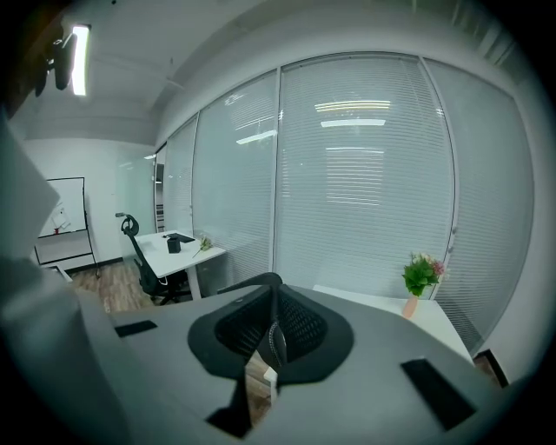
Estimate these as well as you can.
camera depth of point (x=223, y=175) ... 42.8 in
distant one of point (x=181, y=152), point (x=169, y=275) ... point (x=181, y=152)
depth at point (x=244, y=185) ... 38.8 in
